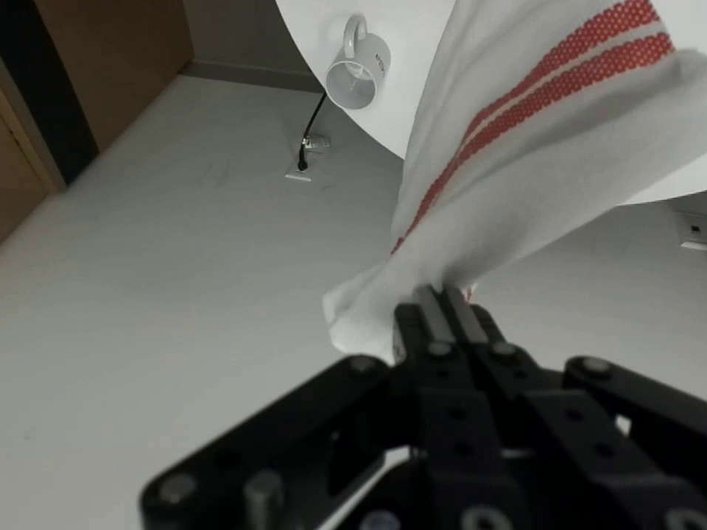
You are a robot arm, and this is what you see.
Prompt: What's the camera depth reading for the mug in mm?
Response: Approximately 797 mm.

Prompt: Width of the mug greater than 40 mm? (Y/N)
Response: Y.

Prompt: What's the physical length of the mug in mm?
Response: Approximately 120 mm.

